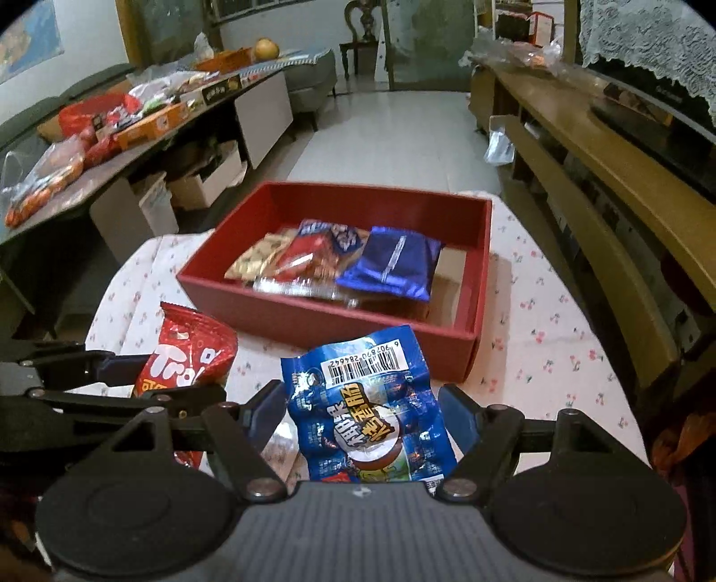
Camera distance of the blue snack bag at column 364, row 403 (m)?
0.135 m
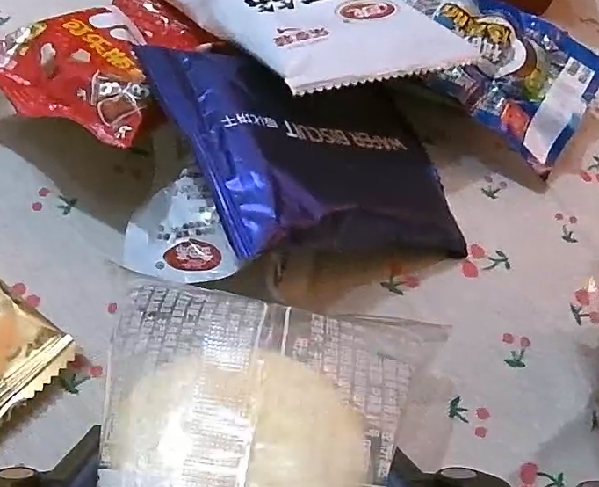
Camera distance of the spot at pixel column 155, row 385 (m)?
0.130 m
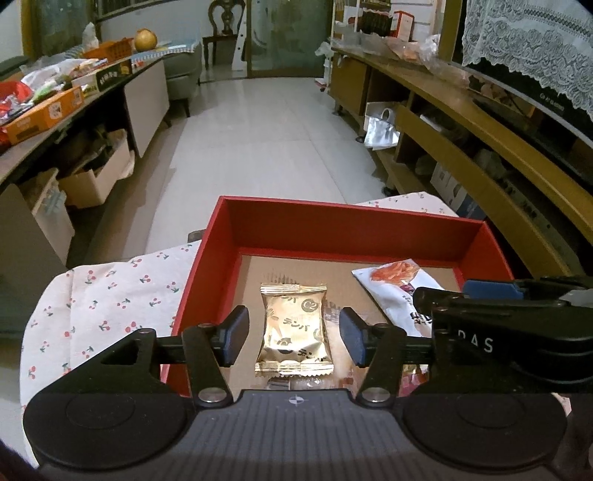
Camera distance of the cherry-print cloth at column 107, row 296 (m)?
0.241 m
